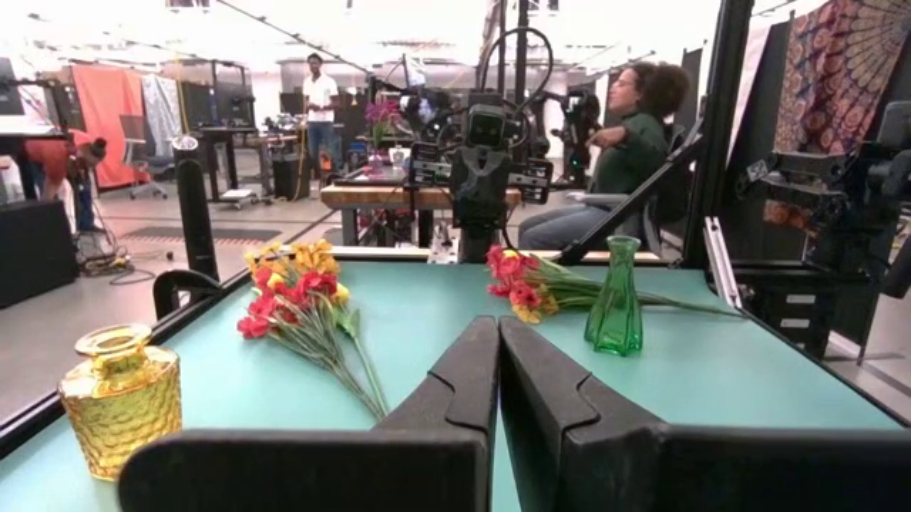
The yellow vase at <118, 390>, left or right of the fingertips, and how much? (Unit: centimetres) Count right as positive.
-24.4
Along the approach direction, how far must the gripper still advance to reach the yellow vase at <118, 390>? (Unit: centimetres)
16.6
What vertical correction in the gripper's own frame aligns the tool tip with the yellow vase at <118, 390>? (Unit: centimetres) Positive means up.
-13.5
